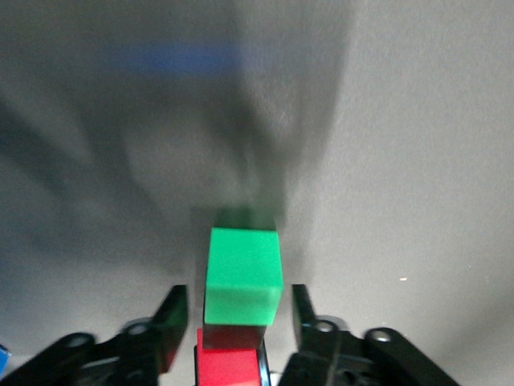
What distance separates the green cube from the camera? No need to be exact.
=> The depth is 13 centimeters.
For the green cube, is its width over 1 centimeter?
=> Yes.
